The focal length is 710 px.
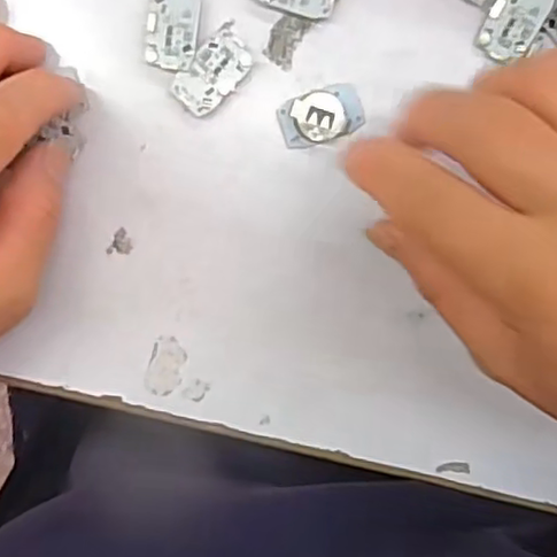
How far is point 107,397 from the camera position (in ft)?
0.904

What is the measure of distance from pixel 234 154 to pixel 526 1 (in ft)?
0.386

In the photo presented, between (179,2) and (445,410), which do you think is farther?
(445,410)

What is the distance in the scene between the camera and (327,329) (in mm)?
273

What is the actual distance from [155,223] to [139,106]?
0.043 m

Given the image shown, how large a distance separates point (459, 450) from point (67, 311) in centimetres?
16.1

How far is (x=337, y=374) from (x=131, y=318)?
0.081 m

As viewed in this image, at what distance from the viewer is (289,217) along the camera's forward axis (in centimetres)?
26.6

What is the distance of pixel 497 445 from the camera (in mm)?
283

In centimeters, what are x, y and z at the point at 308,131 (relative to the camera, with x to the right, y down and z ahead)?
(1.1, -5.4, 25.9)

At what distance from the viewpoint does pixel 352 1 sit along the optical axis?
25.7cm

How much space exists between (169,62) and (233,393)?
0.412 ft

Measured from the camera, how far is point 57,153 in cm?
24.7

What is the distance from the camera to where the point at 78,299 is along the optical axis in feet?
0.887

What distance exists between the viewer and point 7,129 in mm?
216

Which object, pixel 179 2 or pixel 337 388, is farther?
pixel 337 388

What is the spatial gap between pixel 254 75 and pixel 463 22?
0.257 ft

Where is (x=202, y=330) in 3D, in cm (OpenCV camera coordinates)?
(-2.9, 2.0, 27.3)

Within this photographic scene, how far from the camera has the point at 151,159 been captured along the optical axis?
0.862ft

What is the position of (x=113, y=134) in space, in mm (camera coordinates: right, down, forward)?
(-61, -53, 261)
